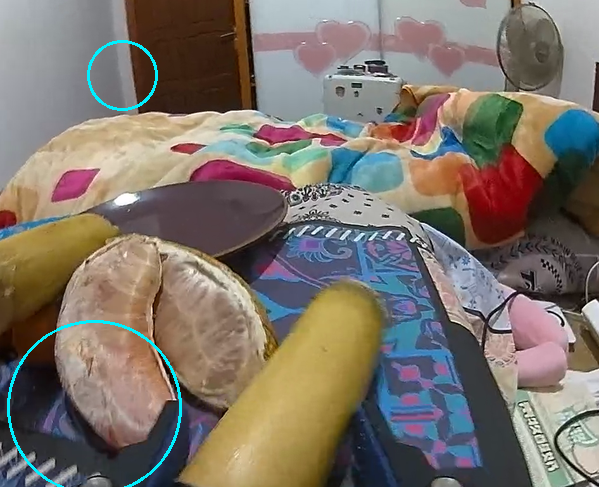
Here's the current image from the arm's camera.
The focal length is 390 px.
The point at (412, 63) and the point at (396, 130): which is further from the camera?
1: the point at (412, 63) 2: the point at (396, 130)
1
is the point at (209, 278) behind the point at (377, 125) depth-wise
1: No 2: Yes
1
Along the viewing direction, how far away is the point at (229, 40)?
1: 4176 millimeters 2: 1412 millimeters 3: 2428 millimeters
3
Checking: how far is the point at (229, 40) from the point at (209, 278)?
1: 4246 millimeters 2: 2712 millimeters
2
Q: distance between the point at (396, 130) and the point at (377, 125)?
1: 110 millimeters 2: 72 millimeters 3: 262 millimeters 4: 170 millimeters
2
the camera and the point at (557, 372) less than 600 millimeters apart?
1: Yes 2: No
1
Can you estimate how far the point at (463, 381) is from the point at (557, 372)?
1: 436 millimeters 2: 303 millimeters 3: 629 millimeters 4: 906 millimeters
2
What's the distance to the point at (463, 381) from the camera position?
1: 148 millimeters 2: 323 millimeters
1
